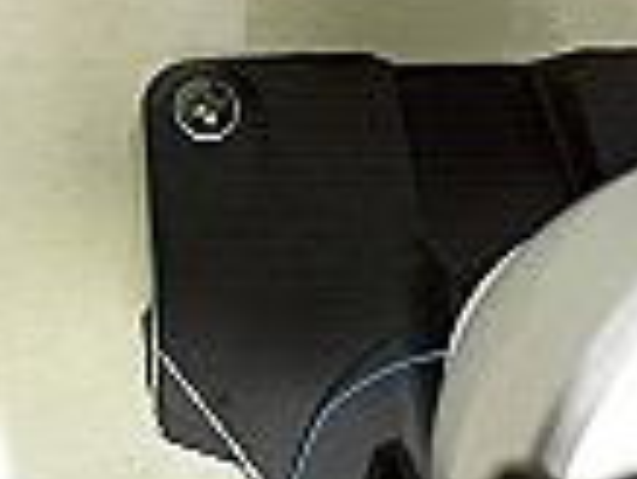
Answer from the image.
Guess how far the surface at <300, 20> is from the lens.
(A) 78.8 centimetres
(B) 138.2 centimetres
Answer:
A
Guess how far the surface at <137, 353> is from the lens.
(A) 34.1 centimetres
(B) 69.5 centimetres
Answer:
B
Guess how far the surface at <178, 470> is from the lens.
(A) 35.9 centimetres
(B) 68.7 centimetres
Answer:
B
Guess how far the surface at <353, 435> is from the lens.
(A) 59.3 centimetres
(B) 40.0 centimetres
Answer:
B
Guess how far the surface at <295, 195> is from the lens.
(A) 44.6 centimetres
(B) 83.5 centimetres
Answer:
A
